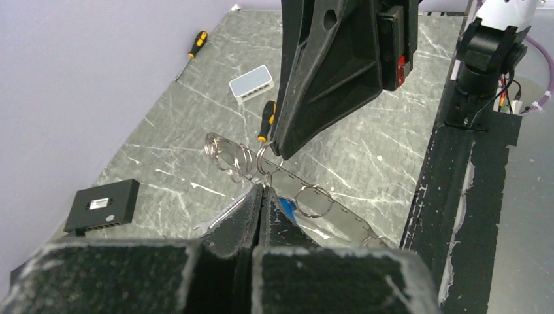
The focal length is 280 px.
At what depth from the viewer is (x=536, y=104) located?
1.599ft

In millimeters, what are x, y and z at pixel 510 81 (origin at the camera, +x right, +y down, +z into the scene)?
(384, -127, 457)

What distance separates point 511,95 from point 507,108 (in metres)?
0.031

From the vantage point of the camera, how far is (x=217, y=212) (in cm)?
56.3

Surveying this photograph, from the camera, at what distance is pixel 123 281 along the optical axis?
31mm

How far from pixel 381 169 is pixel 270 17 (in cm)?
61.5

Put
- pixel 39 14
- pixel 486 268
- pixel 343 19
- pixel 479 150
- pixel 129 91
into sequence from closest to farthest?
pixel 343 19, pixel 486 268, pixel 479 150, pixel 39 14, pixel 129 91

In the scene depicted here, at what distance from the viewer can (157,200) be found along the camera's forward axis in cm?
62.2

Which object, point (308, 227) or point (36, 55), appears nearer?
point (308, 227)

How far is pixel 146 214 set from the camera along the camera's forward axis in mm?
610

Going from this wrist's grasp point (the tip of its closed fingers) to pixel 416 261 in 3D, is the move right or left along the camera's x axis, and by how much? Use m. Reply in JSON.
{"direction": "right", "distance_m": 0.023}

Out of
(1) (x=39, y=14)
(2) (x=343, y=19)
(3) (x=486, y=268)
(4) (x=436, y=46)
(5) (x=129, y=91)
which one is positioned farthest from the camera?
(5) (x=129, y=91)

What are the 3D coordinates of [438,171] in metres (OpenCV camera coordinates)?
(0.279, 0.021, 0.482)

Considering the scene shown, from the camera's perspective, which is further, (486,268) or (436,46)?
(436,46)

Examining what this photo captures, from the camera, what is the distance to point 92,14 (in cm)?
61.7

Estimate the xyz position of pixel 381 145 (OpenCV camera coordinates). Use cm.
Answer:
(20.1, -2.5, 54.0)

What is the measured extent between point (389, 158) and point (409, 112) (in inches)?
4.47

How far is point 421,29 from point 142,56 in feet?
2.321

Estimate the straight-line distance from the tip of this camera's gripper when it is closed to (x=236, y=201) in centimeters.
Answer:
42.6

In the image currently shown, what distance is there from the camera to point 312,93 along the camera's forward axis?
0.168m

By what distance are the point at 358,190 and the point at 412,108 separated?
20.7cm

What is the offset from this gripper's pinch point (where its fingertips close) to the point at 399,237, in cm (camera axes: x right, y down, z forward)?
(20.2, 10.8, 29.7)

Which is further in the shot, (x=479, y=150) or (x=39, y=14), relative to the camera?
(x=39, y=14)

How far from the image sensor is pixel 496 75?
47.2 cm

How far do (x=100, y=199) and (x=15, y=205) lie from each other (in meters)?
0.155

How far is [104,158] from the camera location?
0.722 metres

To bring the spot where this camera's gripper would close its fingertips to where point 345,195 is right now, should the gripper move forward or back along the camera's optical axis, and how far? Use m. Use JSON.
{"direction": "forward", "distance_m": 0.359}
